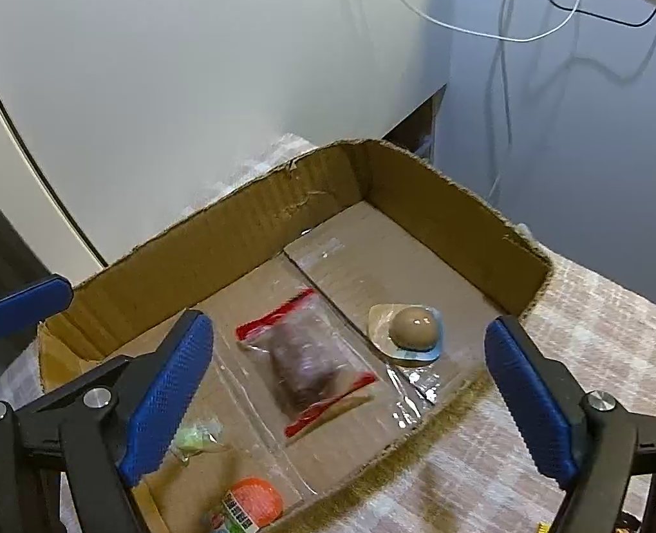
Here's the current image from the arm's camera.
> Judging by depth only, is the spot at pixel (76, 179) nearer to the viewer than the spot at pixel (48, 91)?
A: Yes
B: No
B
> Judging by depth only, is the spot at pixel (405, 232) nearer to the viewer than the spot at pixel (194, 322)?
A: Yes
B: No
B
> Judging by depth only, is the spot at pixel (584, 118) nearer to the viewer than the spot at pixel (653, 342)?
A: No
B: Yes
A
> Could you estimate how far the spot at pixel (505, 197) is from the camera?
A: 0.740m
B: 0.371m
A
